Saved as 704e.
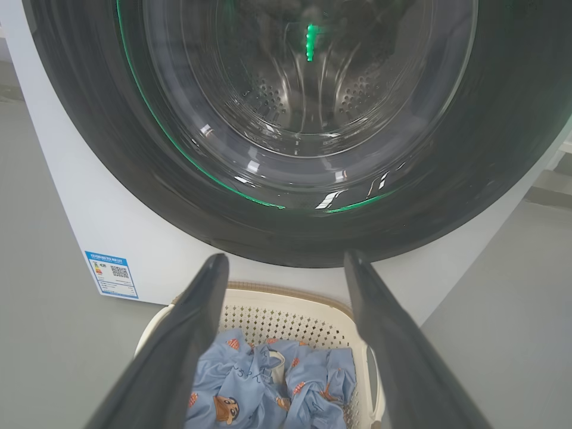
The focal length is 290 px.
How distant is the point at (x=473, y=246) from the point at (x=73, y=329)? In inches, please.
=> 24.4 inches
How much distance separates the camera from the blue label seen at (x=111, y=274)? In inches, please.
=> 18.9 inches
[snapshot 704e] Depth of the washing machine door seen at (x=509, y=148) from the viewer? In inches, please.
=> 10.4 inches
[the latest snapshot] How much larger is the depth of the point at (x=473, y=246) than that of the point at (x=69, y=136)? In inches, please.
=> 2.1 inches
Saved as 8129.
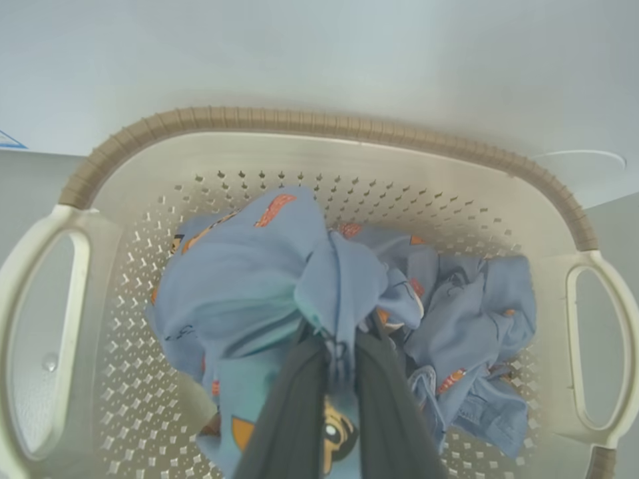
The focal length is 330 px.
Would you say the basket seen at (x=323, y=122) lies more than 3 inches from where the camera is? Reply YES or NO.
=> YES
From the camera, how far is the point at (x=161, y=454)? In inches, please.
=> 7.7 inches
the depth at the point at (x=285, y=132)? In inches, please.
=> 7.1 inches
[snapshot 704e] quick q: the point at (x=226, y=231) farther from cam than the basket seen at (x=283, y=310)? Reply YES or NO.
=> NO
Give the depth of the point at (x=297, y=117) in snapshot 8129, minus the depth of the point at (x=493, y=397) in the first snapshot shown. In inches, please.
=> -12.7 inches
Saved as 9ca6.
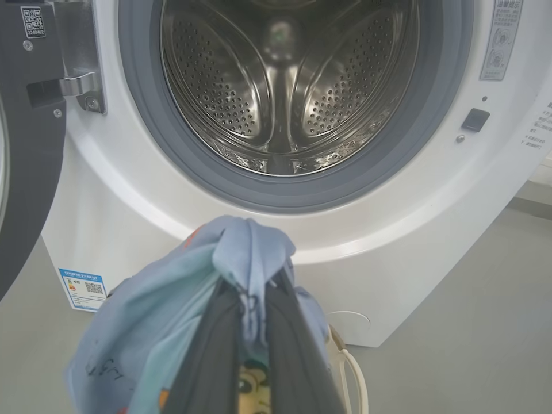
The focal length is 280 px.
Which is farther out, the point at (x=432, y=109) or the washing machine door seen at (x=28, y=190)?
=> The point at (x=432, y=109)
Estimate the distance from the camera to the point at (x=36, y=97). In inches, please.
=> 8.3 inches
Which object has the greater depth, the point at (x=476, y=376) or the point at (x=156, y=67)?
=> The point at (x=476, y=376)
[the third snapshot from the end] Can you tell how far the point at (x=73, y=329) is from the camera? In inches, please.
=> 19.1 inches
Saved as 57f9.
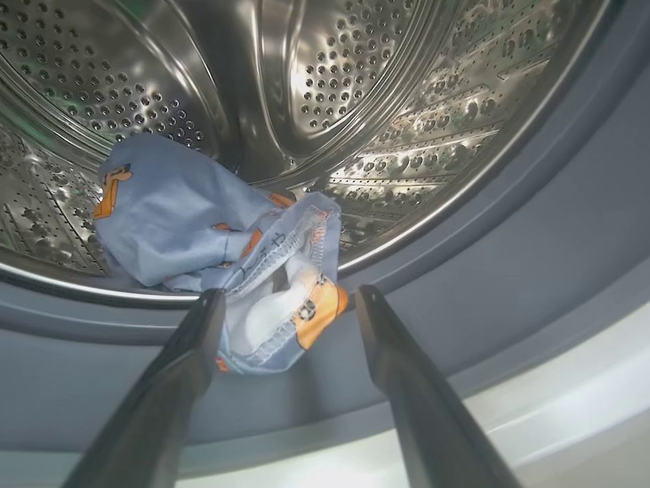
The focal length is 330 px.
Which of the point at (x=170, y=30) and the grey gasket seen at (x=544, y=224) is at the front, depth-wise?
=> The grey gasket seen at (x=544, y=224)
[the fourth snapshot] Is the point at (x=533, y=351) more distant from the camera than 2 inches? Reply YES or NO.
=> YES
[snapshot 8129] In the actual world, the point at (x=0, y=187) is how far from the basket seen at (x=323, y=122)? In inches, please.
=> 11.1 inches
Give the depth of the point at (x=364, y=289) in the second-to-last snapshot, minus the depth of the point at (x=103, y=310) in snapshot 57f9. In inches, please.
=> 11.6 inches
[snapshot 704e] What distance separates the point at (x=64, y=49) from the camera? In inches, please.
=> 10.1 inches
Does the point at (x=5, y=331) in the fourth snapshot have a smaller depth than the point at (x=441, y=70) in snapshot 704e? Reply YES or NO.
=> YES
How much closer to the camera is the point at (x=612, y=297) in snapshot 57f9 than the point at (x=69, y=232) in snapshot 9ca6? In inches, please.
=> 9.8 inches
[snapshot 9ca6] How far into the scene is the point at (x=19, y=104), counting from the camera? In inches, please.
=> 7.5 inches
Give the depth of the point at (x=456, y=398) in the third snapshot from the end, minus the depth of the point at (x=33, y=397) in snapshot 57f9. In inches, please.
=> 3.3 inches
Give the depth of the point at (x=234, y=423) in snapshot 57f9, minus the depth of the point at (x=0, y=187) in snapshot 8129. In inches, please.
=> -5.9 inches
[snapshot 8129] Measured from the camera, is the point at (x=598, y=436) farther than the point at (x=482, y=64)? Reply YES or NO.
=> YES
